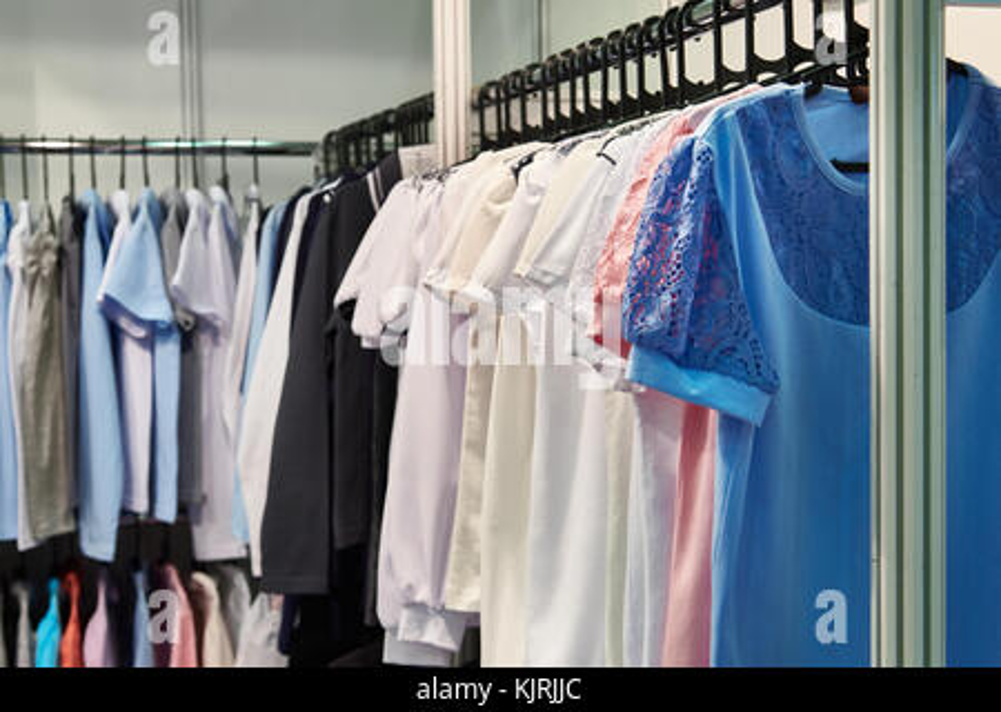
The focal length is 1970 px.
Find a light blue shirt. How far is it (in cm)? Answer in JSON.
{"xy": [96, 399], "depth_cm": 387.7}
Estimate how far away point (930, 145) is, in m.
2.25
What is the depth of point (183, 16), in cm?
448.0
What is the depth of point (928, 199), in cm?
224.8
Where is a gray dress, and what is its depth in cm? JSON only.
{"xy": [45, 390], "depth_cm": 384.1}
